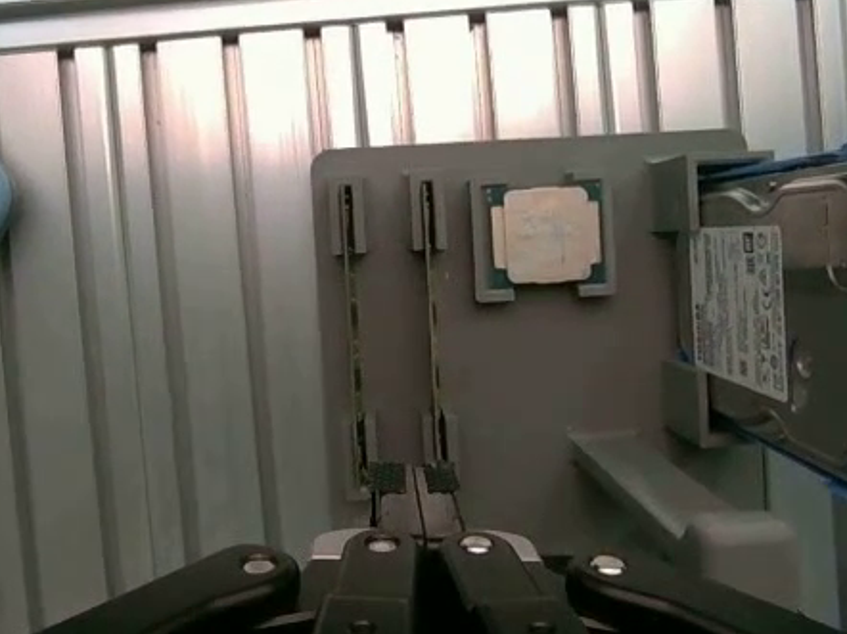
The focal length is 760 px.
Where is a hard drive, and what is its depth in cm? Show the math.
Pixel: (824, 339)
Edges: (822, 165), (835, 477)
Span in pixels = √((835 − 822)² + (477 − 165)²) = 312 px
Real span ≈ 10.0 cm
Distance from the camera = focal length × real span / span in pixels = 760 × 10.0 / 312 = 24.4 cm
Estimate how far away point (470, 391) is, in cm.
35.6
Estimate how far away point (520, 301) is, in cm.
35.5
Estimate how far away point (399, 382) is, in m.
0.356
